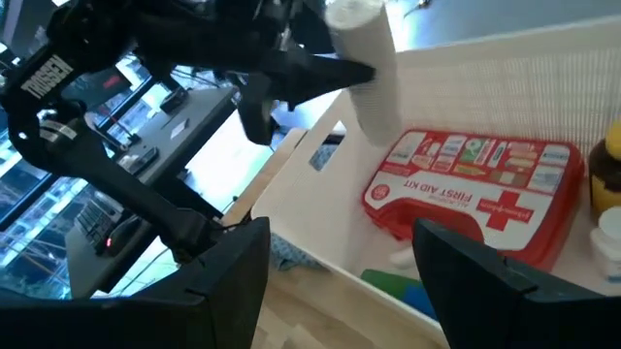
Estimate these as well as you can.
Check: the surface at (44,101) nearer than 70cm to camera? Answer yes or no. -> Yes
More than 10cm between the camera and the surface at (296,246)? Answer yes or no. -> Yes
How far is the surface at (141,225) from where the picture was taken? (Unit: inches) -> 36.8in
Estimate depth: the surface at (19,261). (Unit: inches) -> 111.5in
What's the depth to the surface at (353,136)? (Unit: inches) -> 18.3in
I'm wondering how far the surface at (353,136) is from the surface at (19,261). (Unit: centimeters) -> 372.3cm
